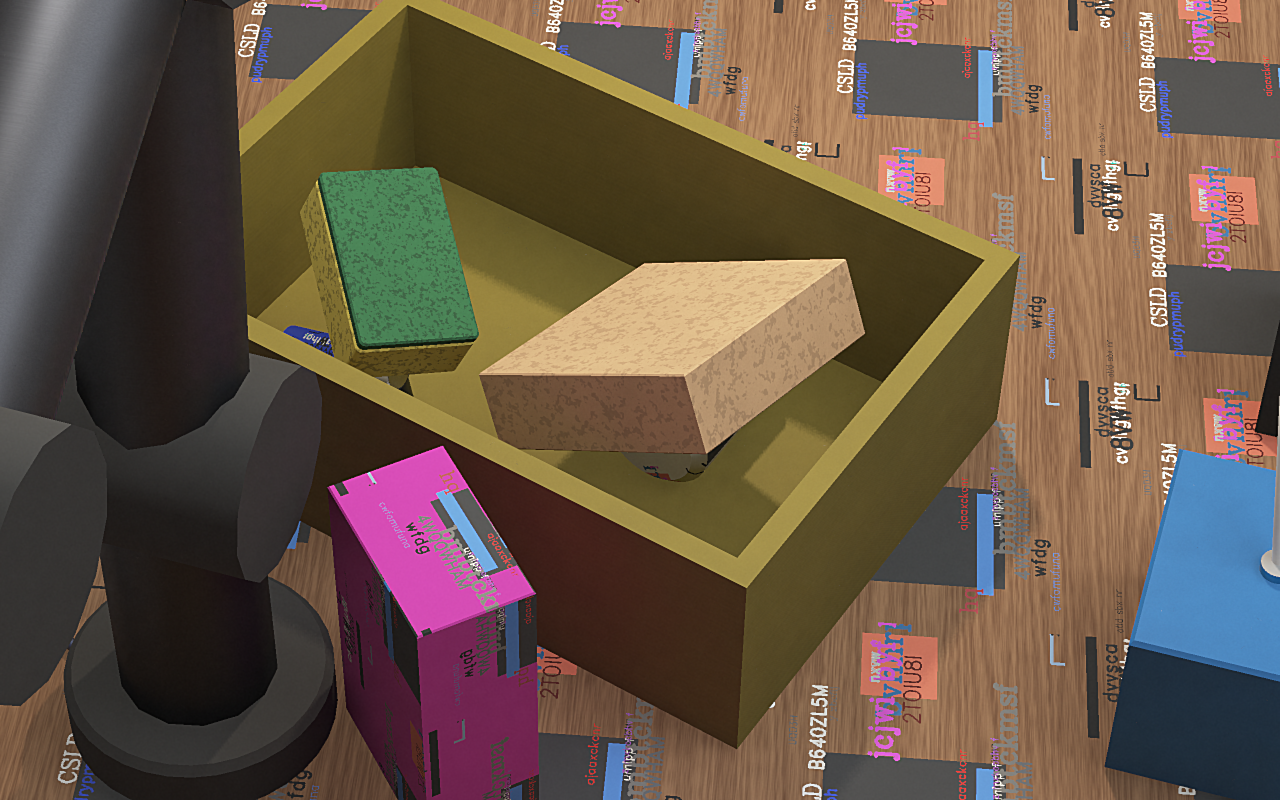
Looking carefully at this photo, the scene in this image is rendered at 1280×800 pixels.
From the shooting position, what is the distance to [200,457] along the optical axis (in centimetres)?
134.4

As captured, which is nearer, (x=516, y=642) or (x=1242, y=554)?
(x=516, y=642)

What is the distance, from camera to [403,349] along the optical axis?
5.185ft

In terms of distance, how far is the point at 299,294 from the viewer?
1725 millimetres

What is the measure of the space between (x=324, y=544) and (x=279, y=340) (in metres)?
0.124

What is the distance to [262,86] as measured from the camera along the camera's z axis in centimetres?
184.6

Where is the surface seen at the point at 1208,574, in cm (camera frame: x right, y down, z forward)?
(26.4, 8.1, 147.5)

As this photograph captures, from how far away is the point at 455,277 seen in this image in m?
1.601

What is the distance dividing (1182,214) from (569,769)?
1.691 ft

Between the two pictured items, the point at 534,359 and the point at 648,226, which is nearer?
the point at 534,359

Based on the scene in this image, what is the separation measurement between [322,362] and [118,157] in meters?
0.407

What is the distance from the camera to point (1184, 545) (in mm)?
1487

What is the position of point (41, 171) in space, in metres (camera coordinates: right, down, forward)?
(-0.207, -0.079, 1.099)

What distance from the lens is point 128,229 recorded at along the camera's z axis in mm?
1272

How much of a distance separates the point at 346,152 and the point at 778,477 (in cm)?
30.1

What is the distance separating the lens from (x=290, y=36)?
73.90 inches

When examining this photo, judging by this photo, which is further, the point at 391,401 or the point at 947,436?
the point at 947,436
